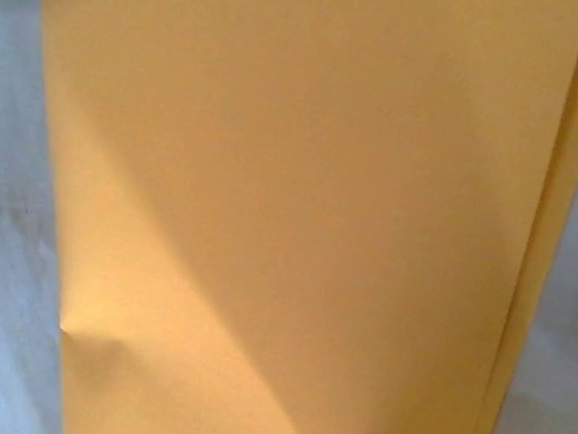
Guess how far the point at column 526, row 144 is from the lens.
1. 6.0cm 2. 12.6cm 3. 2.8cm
1
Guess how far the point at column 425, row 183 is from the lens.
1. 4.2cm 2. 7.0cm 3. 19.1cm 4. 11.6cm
2
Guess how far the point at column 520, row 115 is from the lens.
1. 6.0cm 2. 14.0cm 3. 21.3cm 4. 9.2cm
1
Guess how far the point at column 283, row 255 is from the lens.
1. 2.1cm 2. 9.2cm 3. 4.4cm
2
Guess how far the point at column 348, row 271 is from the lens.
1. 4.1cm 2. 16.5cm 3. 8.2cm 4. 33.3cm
3
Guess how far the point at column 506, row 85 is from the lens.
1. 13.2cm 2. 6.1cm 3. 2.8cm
2
